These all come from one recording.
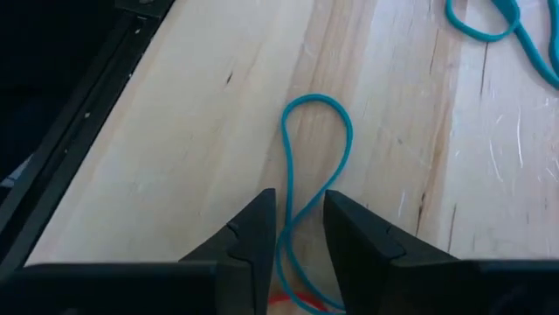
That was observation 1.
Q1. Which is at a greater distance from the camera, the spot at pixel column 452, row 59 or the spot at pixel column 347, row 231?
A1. My answer is the spot at pixel column 452, row 59.

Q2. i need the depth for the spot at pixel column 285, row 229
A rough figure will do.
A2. 0.11 metres.

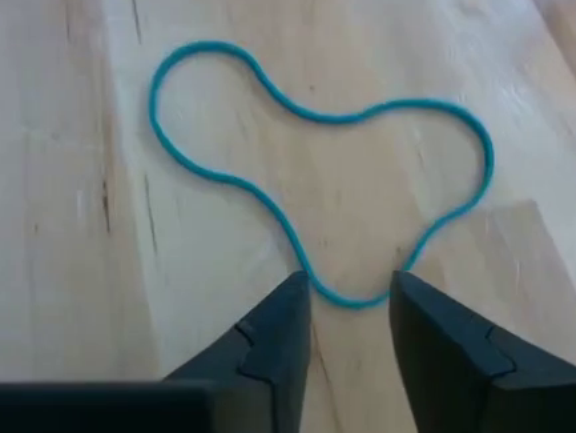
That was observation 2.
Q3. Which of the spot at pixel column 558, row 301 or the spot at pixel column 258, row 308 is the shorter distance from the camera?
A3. The spot at pixel column 258, row 308 is nearer the lens.

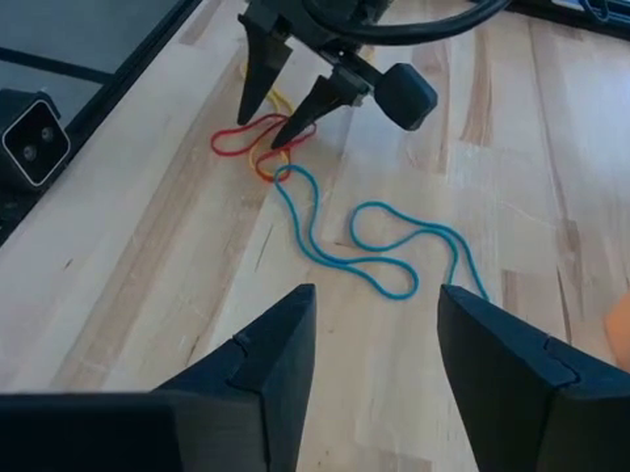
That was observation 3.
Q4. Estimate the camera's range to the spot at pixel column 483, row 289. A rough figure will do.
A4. The camera is 0.29 metres from the spot at pixel column 483, row 289.

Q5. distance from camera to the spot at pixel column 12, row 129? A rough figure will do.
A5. Roughly 0.26 metres from the viewpoint.

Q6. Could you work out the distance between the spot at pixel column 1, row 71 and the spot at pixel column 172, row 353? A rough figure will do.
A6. I'd say 1.71 metres.

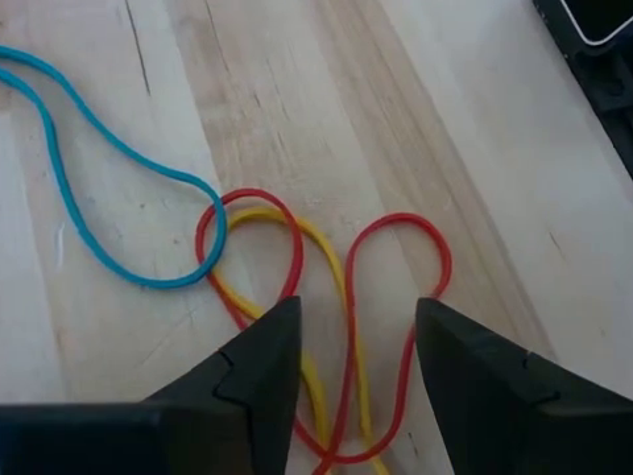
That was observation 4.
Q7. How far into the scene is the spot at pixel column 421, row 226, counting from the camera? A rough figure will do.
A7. That's 0.13 metres.

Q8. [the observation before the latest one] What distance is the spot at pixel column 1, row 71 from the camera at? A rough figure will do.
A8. I'd estimate 1.51 metres.

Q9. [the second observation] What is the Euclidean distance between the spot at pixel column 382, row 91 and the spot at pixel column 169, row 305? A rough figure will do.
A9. Around 0.10 metres, point to point.

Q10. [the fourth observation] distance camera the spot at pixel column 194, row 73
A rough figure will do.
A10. I'd estimate 0.13 metres.

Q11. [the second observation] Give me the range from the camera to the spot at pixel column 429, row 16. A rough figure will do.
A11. The camera is 0.17 metres from the spot at pixel column 429, row 16.

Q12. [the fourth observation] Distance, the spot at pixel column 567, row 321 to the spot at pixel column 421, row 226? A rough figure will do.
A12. 0.05 metres or so.

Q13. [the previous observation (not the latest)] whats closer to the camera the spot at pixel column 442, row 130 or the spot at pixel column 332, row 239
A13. The spot at pixel column 332, row 239 is in front.

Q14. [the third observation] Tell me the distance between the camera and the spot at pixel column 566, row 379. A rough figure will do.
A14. 0.06 metres or so.

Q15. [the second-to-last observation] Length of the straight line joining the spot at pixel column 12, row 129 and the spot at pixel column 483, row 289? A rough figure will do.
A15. Approximately 0.31 metres.

